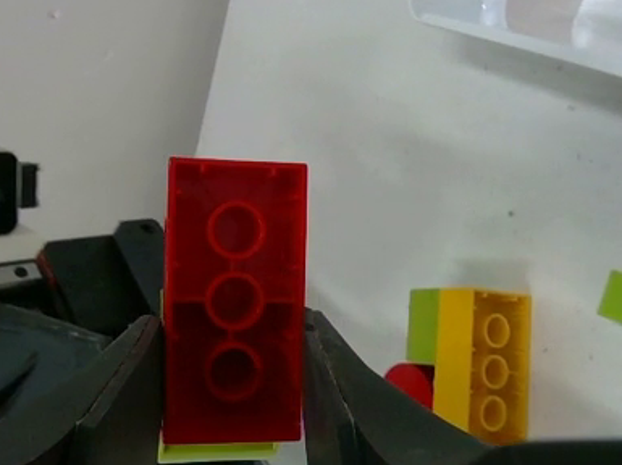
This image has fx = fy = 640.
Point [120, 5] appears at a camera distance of 67.3cm.
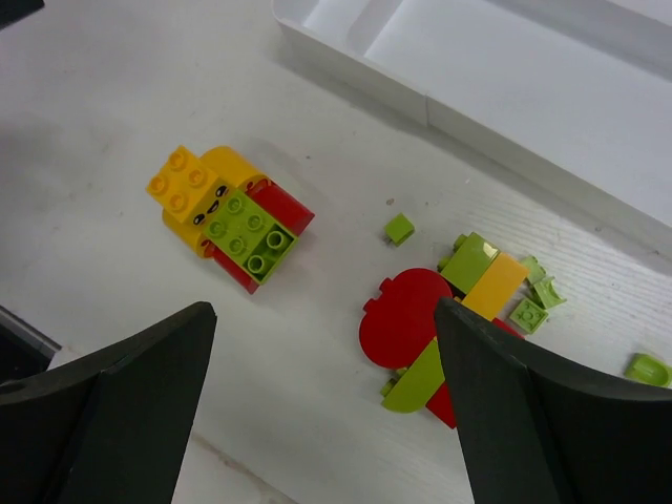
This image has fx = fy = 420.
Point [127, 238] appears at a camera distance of 33.1cm.
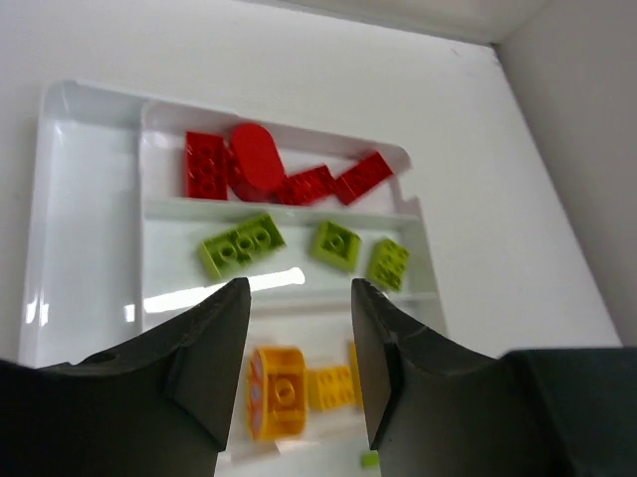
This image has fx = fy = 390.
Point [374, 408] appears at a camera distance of 10.1cm.
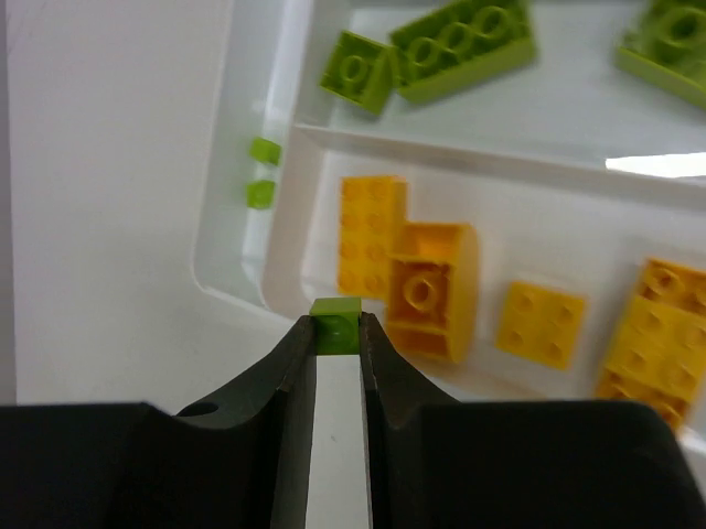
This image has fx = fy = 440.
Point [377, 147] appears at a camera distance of 22.9cm.
